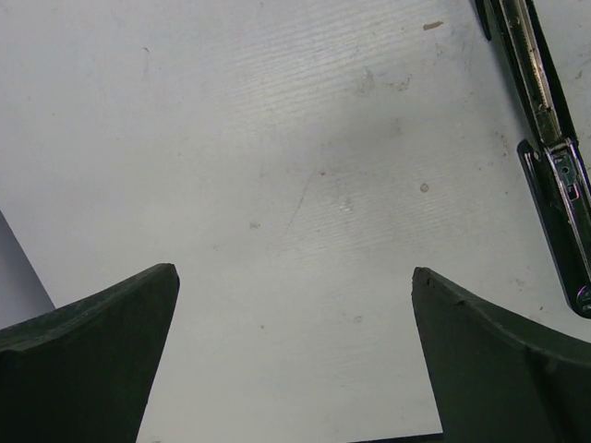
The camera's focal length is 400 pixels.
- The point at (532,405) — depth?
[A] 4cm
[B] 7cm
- [B]
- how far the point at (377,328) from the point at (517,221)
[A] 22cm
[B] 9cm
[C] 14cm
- [C]
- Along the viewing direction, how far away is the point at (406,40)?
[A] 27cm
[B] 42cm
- [A]
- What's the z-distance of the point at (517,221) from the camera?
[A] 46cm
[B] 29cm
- [B]
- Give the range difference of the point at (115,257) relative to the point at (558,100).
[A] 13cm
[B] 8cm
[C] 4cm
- [A]
